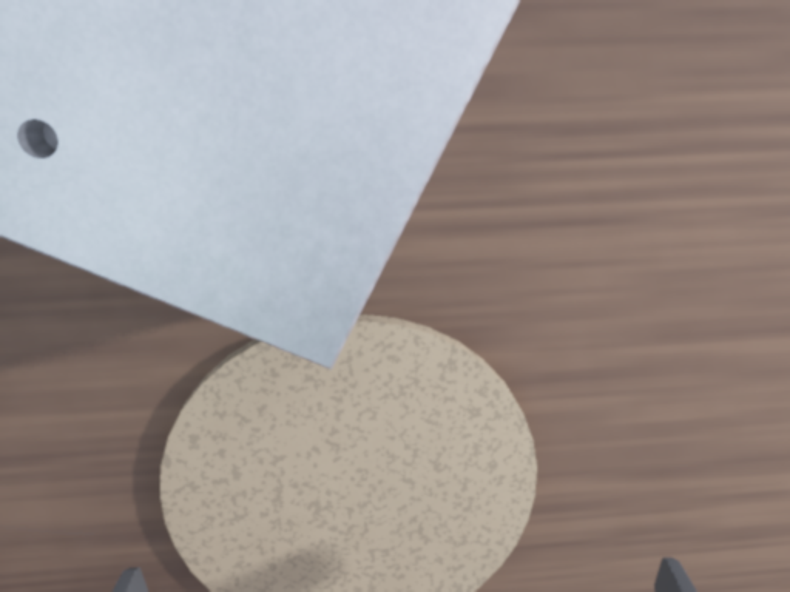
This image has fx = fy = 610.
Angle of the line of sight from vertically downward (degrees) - 20 degrees
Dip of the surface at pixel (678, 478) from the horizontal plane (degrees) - 0 degrees
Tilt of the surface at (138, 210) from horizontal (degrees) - 0 degrees
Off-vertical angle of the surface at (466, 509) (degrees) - 90 degrees
